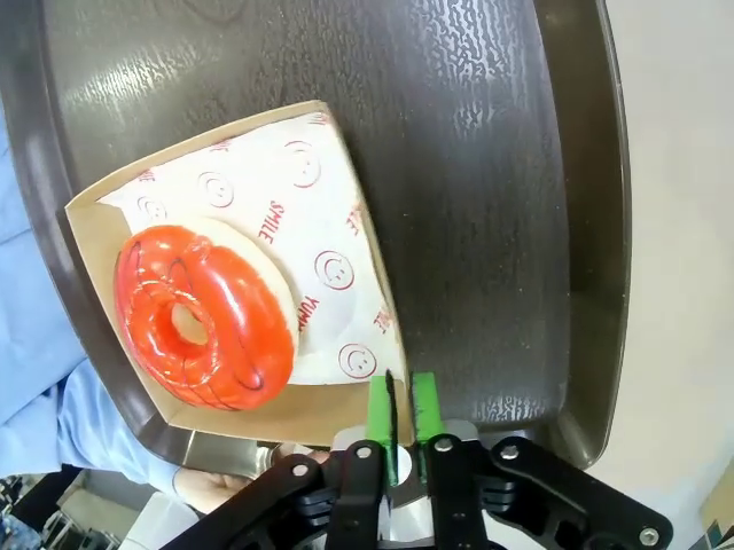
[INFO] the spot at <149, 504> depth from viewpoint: 235.2 centimeters
